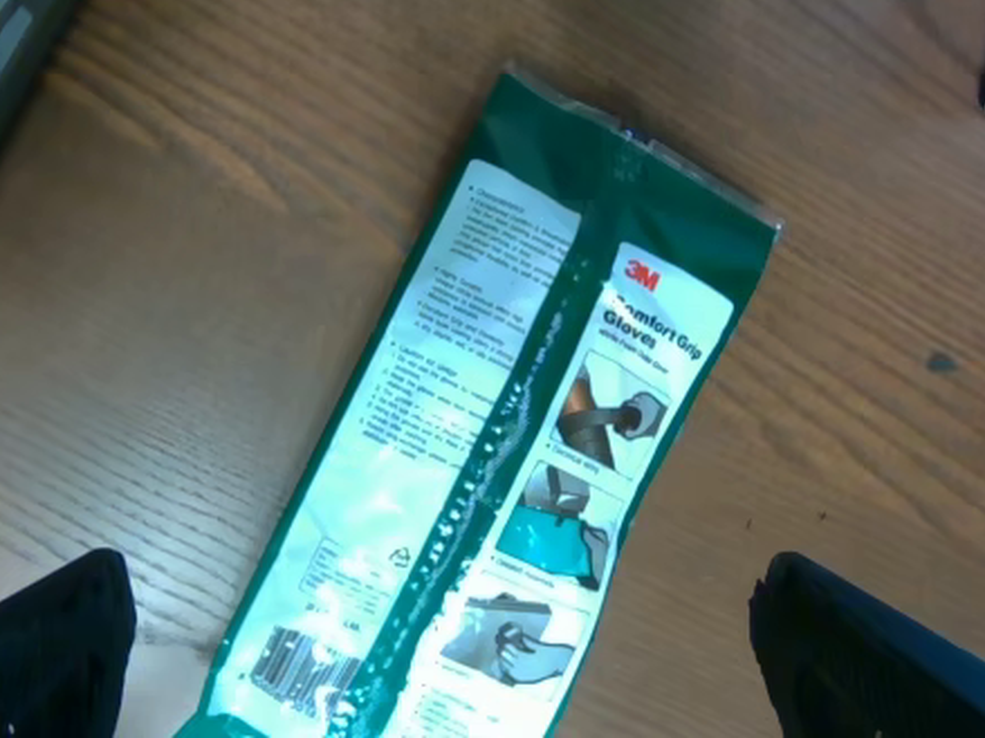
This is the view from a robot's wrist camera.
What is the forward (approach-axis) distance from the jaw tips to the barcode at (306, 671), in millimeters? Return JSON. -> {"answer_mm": 124}
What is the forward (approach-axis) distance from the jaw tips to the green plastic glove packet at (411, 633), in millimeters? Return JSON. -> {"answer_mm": 131}
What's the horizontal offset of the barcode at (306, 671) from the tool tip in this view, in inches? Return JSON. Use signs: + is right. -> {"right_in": -2.0}
